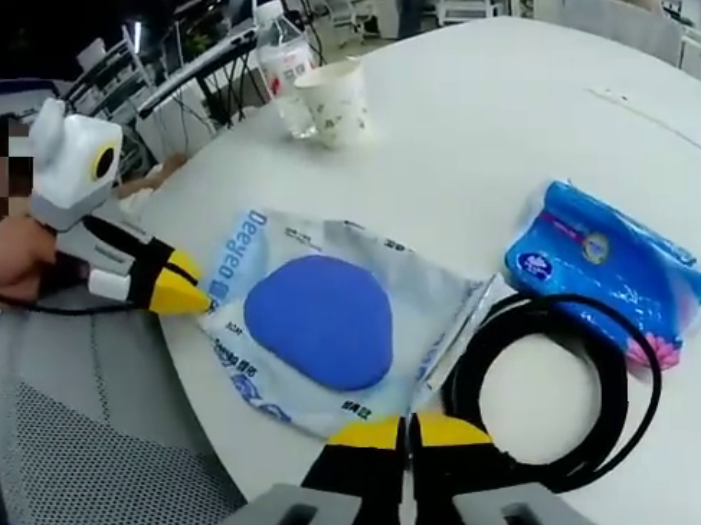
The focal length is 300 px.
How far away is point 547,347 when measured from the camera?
0.447ft

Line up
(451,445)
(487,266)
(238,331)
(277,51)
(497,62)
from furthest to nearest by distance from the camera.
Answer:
(497,62)
(277,51)
(238,331)
(487,266)
(451,445)

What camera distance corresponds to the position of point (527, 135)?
0.810 ft

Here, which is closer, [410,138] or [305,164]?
[410,138]

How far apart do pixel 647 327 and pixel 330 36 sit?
5.106m

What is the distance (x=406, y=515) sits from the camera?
0.109 meters

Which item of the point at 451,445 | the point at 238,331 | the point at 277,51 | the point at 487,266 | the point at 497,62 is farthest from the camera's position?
the point at 497,62

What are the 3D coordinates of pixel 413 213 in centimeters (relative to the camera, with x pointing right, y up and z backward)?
(4.7, 3.7, -22.3)

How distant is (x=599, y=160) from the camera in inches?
7.96

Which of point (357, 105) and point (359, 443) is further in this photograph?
point (357, 105)

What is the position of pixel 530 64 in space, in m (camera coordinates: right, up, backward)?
(0.283, 0.346, -0.368)

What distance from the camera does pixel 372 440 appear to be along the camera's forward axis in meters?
0.083

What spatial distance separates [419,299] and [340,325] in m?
0.048

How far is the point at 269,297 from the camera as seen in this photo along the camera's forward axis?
0.202 metres

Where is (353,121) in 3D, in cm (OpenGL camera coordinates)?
(-0.1, 14.0, -28.1)

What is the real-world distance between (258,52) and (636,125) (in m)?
0.454

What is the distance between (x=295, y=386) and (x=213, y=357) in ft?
0.255

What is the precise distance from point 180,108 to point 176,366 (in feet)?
5.387

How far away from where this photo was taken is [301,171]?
30.6cm

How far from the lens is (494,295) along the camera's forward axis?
157mm

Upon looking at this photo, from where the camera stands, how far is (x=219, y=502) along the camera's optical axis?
0.459 feet

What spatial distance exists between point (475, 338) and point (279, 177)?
0.255 meters

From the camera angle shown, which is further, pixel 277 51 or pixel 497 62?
pixel 497 62
